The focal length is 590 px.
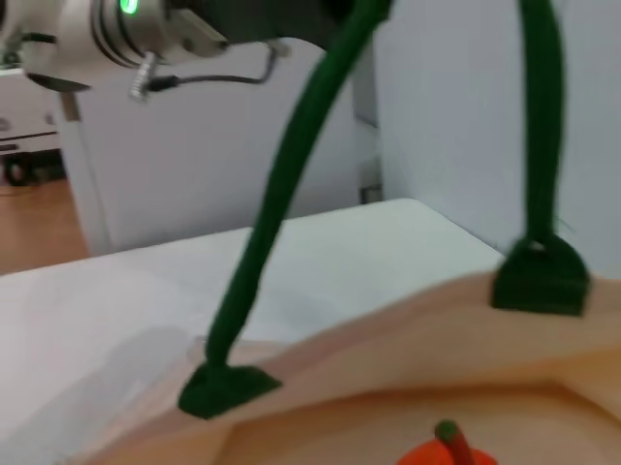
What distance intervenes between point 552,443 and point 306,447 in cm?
15.5

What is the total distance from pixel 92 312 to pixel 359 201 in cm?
44.3

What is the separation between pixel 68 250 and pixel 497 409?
2.484 meters

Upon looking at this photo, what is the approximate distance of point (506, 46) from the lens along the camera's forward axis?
1.867 feet

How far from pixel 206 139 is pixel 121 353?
1.155ft

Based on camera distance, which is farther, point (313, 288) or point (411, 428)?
point (313, 288)

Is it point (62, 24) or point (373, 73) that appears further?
point (373, 73)

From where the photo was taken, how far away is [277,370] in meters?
0.336

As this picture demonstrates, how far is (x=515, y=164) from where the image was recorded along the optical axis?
59.5 cm

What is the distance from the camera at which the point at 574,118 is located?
496 millimetres

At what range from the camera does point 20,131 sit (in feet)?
11.430

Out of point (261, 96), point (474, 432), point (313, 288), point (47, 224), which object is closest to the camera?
point (474, 432)

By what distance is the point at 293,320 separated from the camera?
1.868 feet

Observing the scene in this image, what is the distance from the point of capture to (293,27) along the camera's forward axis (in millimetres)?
326

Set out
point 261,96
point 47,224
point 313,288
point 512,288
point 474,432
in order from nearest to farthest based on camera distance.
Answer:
point 512,288, point 474,432, point 313,288, point 261,96, point 47,224

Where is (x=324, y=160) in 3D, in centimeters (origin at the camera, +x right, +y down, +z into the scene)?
(1.1, -10.8, 86.3)

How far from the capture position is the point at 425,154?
0.772 meters

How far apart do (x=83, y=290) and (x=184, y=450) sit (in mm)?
366

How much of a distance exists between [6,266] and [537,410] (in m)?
2.514

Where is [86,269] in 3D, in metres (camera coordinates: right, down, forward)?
(-0.284, 0.044, 0.730)

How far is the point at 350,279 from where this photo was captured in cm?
63.5

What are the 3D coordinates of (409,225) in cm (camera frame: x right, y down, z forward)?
(12.0, -1.1, 75.7)
